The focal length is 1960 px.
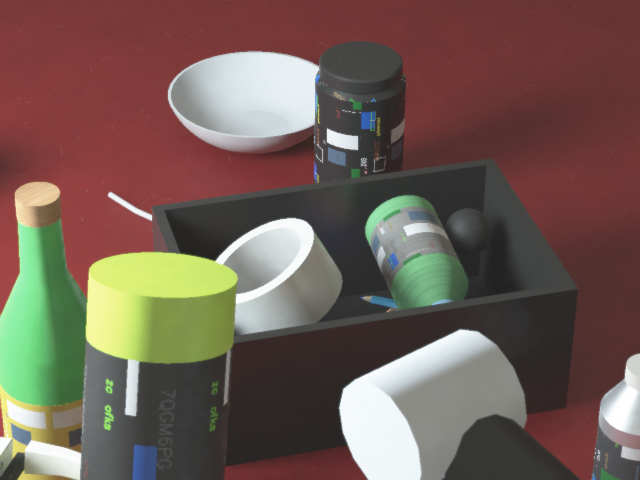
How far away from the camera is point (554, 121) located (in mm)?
1980

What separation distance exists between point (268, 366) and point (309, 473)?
0.099 m

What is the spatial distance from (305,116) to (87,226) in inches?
10.81

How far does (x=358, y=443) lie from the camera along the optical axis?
40.76 inches

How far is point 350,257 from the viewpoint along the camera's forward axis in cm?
169.9

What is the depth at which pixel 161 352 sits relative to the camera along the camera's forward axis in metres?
1.130

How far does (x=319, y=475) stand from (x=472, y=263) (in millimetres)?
299

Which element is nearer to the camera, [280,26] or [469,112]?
[469,112]

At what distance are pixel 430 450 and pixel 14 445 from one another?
48.7cm

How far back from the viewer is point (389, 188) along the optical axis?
1670mm

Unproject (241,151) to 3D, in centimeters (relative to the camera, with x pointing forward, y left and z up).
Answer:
(189.2, 7.6, 8.6)

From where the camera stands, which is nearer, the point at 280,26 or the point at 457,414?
the point at 457,414

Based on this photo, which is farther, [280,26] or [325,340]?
[280,26]

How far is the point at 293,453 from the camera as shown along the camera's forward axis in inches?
60.94

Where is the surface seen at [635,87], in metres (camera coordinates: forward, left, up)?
(2.038, -0.329, 0.159)

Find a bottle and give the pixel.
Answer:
(415, 253)

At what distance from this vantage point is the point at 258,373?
1.493 meters

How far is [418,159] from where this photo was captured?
1917 millimetres
